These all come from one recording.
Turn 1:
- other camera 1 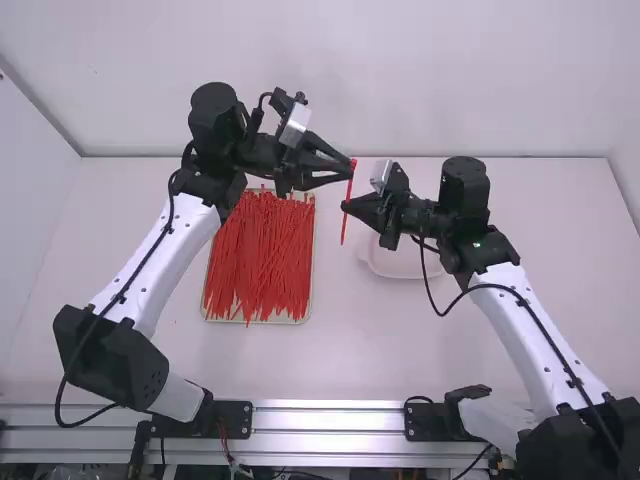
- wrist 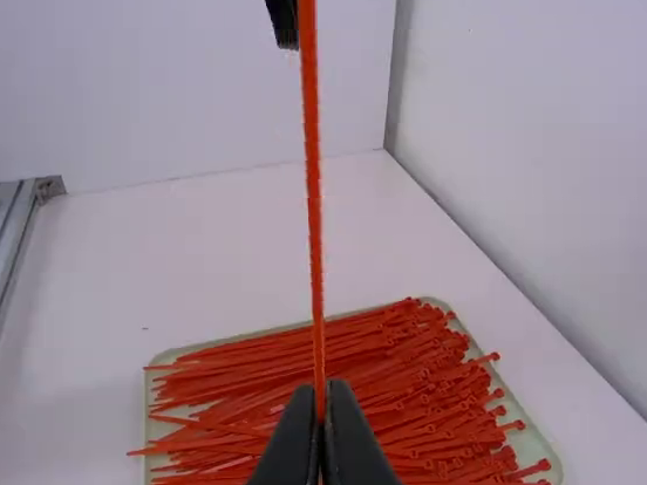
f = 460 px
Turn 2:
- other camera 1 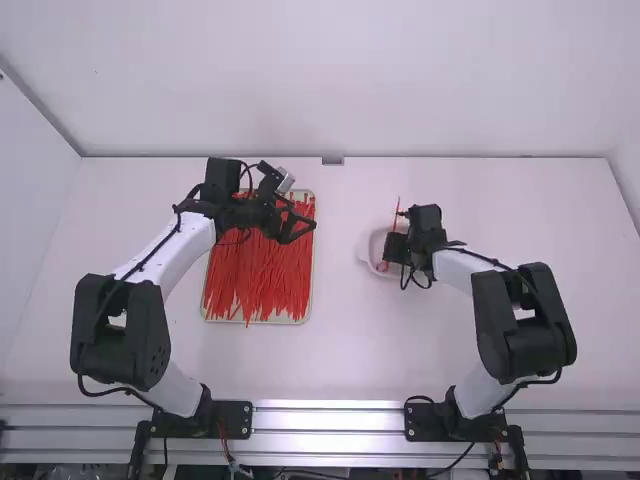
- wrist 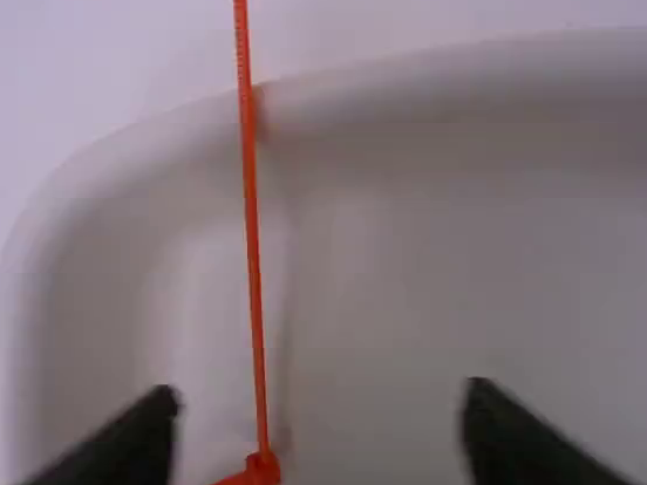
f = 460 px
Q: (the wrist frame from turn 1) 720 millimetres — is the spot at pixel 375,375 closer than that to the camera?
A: yes
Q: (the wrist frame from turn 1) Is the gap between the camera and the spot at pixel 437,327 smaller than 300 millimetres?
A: no
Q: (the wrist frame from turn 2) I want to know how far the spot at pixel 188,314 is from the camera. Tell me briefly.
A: I'd estimate 143 millimetres.
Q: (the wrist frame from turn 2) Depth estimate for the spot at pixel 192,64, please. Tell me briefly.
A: Maybe 151 millimetres.
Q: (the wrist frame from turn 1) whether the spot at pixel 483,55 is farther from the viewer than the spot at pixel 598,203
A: yes
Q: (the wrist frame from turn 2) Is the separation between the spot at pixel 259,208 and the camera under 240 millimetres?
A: yes
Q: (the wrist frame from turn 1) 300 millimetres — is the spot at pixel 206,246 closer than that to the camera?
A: no
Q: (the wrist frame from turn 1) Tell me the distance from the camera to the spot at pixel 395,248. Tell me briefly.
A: 703 millimetres from the camera.
